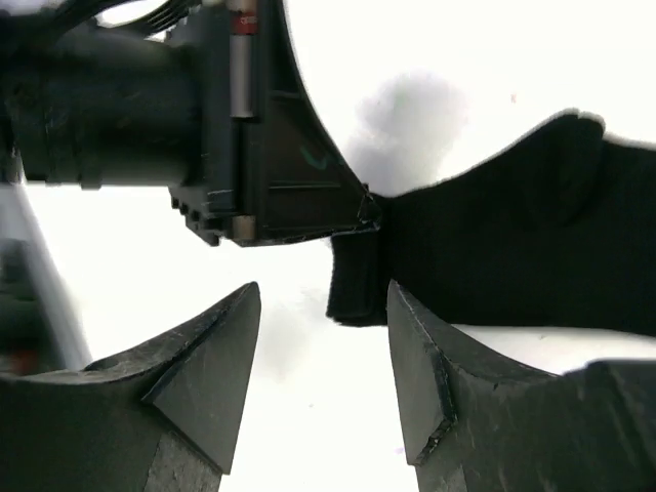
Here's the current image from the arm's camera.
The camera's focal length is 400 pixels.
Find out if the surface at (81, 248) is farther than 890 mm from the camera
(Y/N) N.
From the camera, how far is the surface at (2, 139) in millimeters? 120 mm.
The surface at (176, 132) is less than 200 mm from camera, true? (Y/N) Y.
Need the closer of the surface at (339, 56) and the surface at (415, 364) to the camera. The surface at (415, 364).
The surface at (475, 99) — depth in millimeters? 219 mm.
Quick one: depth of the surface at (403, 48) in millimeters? 248 mm.
